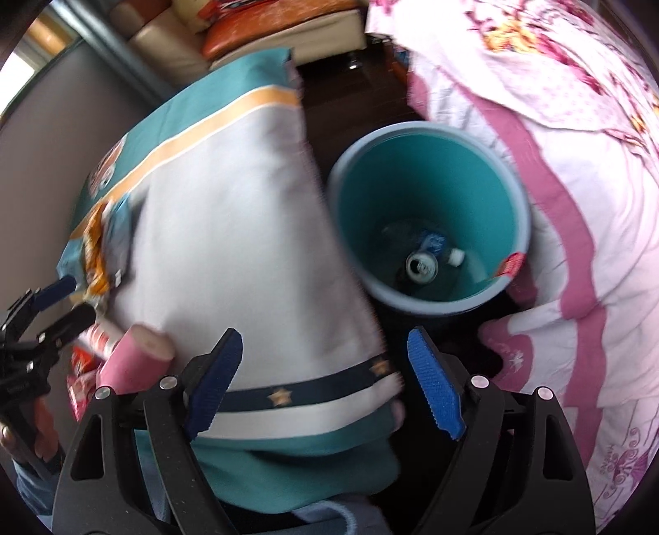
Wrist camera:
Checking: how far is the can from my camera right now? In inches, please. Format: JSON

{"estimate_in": 16.3}

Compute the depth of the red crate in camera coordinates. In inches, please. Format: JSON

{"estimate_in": null}

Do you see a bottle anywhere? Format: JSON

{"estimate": true}

